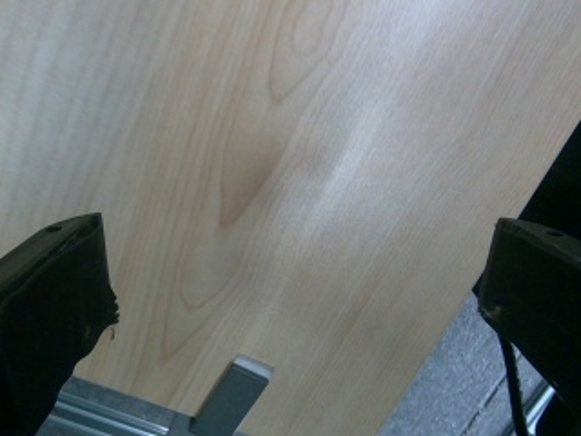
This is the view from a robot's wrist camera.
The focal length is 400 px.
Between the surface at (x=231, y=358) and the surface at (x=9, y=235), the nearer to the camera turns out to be the surface at (x=9, y=235).
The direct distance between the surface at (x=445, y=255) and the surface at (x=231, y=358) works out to 11.3 cm.
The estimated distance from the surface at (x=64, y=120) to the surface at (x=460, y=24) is 16.4 cm.
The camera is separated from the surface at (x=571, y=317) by 7.5 cm.
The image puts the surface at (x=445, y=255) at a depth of 18.9 cm.
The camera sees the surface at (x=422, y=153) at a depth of 17.5 cm.
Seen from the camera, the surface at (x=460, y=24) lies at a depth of 16.3 cm.
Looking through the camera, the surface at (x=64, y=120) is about 15.1 cm away.
